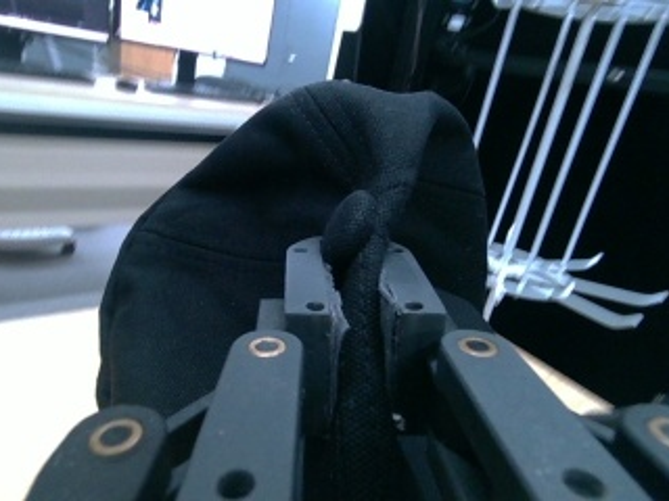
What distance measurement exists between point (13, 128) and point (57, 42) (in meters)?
0.62

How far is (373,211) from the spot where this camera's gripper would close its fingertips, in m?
0.02

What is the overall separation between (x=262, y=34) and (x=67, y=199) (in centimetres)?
107.2

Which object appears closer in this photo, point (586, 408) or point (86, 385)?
point (86, 385)

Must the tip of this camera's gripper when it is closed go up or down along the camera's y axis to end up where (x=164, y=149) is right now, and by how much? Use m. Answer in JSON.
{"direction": "up", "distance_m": 0.339}

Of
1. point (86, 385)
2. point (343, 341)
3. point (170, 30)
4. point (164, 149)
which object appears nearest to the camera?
point (343, 341)

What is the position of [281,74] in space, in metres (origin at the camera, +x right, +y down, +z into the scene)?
(-0.273, -0.898, 2.290)

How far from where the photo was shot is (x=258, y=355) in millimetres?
73

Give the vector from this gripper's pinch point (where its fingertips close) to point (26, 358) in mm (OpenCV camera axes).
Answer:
(-314, 102, 321)

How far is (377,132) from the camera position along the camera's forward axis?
0.490 feet

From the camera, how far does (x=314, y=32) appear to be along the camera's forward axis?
90.66 inches

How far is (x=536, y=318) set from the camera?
3.836ft

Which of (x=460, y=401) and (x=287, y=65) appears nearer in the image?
(x=460, y=401)

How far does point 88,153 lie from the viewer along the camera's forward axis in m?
1.31

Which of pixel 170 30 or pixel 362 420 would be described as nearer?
pixel 362 420

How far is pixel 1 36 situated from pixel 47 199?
2.082ft

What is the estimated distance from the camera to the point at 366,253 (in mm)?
110

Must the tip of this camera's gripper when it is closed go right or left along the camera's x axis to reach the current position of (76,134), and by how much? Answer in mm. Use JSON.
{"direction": "left", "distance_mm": 743}

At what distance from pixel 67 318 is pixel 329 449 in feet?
1.73

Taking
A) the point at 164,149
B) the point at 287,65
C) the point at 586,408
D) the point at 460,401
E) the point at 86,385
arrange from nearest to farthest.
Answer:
the point at 460,401, the point at 86,385, the point at 586,408, the point at 164,149, the point at 287,65

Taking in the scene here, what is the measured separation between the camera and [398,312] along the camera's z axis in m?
0.08

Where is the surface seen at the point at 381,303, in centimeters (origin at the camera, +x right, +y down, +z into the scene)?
(1.0, 1.1, 9.5)

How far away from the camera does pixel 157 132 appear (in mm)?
1383

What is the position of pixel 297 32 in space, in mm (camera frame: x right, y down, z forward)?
(-185, -1091, 2252)

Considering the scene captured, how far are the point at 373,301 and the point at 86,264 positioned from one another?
185.3 centimetres

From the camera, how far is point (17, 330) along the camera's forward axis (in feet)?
1.54
